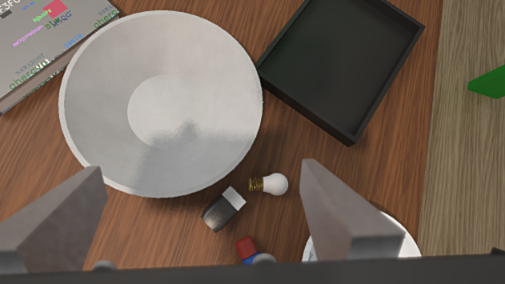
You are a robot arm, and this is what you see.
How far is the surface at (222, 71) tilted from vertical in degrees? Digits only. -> 51
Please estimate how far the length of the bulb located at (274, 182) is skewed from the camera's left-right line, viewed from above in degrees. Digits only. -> 2
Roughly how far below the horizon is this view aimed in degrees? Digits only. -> 73
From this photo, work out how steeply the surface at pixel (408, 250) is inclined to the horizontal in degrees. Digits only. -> 60
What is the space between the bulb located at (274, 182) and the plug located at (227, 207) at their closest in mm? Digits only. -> 9
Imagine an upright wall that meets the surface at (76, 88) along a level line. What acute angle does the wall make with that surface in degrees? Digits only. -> 48
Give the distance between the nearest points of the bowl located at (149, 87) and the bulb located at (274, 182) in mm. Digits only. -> 30
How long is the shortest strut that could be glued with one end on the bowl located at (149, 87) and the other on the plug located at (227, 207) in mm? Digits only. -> 28
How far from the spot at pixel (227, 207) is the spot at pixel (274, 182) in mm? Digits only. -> 44
